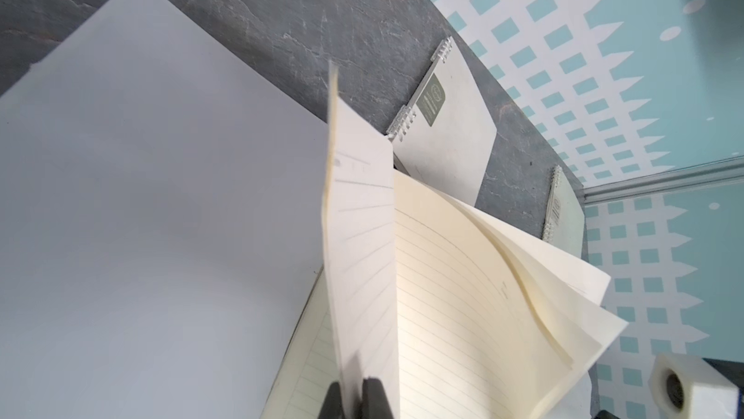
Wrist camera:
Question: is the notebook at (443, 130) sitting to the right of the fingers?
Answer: Yes.

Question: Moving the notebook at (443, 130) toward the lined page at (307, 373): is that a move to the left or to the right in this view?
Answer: Left.

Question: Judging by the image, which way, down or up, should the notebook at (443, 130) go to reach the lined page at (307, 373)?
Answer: Down.

